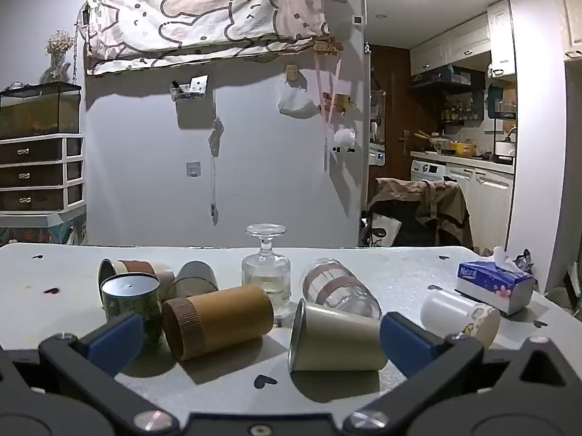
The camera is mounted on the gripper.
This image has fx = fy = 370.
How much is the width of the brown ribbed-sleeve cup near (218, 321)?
0.068 m
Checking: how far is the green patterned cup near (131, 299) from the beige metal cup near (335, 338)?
0.222 m
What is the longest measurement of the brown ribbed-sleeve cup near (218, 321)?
0.133 m
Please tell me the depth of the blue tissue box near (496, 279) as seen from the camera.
0.478 m
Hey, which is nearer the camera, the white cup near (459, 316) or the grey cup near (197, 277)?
The white cup
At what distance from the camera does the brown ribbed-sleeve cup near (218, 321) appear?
0.393 m
